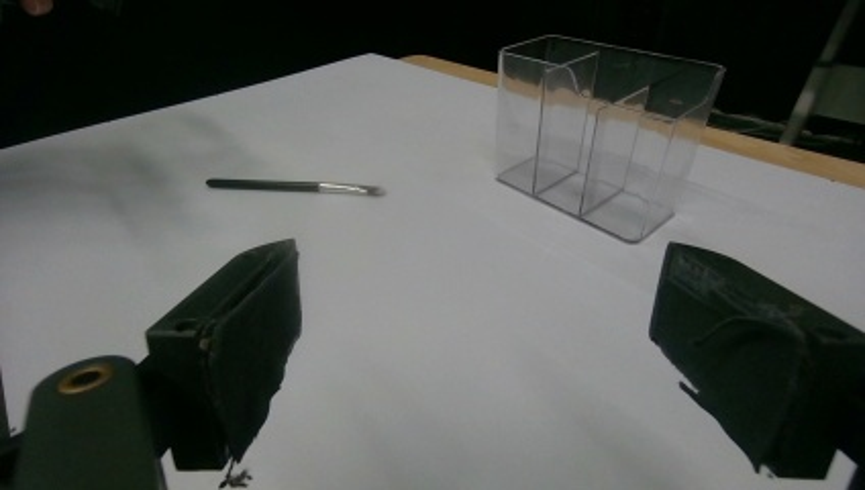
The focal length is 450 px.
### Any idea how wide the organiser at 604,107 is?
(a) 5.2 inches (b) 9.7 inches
a

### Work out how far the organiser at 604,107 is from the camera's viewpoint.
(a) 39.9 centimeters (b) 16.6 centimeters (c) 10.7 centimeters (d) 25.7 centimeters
d

